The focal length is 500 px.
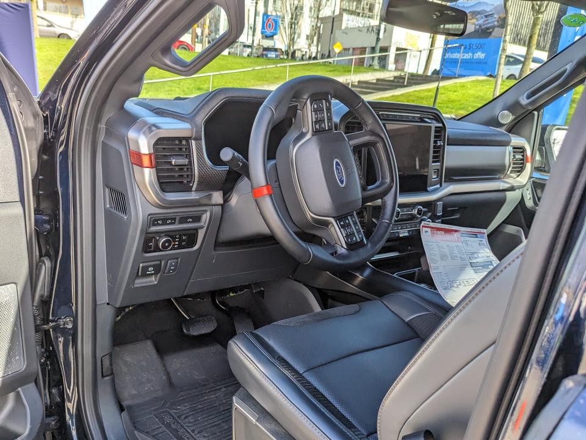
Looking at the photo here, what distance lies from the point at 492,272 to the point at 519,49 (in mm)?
2502

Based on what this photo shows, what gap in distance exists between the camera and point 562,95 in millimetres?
2654

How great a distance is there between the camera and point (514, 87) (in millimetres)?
2812

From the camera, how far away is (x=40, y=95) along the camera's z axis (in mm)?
1626

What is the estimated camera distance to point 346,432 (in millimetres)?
1105

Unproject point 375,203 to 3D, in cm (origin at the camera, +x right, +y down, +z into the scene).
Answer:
(36, -7, 221)

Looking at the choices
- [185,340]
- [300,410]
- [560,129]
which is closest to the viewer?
[300,410]

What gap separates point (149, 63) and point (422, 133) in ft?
4.62

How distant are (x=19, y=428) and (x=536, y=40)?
9.01ft

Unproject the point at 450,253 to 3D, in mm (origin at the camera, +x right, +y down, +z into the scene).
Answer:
(654, 138, 2082)

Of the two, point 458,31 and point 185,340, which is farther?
point 185,340

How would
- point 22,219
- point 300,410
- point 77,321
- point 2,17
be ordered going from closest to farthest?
point 300,410 → point 22,219 → point 77,321 → point 2,17

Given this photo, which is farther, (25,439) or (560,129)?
(560,129)

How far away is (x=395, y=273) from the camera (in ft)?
8.00

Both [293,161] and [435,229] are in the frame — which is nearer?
[293,161]

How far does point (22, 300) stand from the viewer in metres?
1.42

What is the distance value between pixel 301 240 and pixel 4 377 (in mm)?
922

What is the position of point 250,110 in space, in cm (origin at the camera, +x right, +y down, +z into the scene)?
(-16, -41, 188)

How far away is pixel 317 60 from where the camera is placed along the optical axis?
1125 cm

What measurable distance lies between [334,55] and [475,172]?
9.38 meters

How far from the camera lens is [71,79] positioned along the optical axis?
152cm

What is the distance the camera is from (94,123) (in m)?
1.58

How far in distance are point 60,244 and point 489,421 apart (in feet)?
4.57
